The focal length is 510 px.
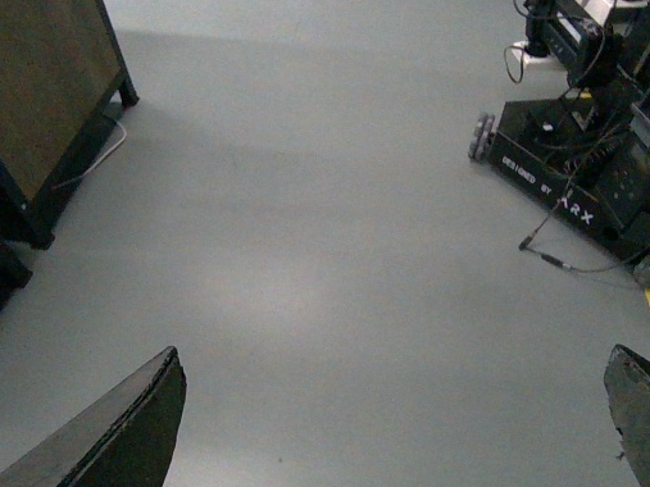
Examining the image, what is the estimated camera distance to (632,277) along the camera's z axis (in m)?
1.131

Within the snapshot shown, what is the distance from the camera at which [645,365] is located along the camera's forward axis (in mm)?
87

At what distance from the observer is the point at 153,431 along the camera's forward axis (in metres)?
0.087

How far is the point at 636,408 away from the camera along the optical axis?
8.7 cm

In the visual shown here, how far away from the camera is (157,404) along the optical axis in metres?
0.088

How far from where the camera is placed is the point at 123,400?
83 mm

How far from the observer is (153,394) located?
0.086 m

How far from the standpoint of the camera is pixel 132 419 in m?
0.080

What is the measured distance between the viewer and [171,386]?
0.094m
